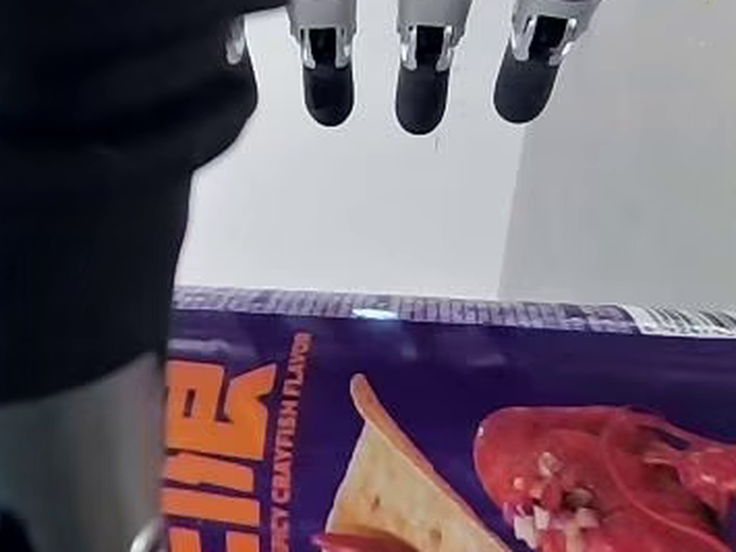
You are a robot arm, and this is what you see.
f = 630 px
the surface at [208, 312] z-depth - 0.119 metres
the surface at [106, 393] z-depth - 0.062 metres
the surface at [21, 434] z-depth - 0.059 metres
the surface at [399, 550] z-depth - 0.105 metres
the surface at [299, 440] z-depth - 0.105 metres
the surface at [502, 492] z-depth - 0.103 metres
